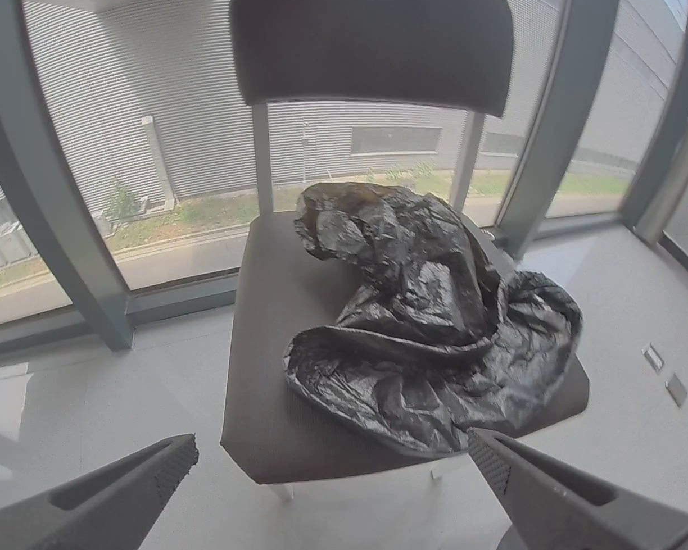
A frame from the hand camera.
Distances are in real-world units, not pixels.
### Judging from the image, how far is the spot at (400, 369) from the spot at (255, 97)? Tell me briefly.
Around 361 mm, point to point.

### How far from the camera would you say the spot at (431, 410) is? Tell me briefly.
About 193 mm.

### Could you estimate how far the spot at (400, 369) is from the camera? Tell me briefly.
234 mm from the camera.

